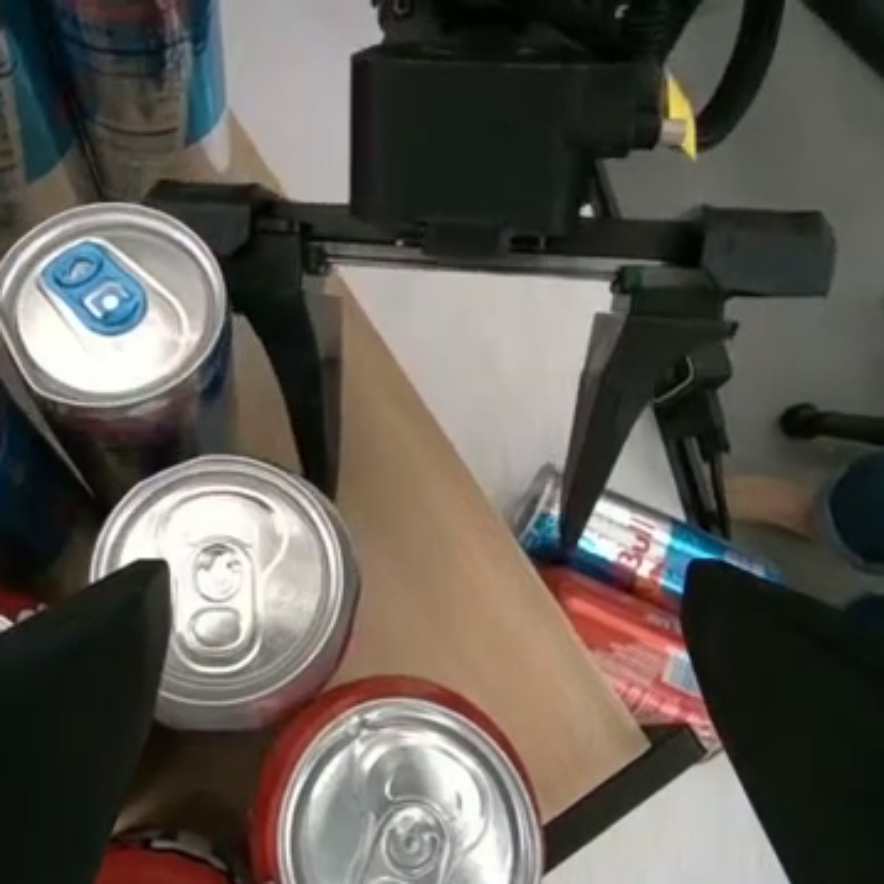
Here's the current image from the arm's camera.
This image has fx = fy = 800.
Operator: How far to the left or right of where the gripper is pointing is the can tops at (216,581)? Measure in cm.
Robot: left 3.6 centimeters
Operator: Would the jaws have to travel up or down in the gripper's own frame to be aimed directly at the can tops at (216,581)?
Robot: down
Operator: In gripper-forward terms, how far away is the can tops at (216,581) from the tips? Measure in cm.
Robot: 4.6 centimeters
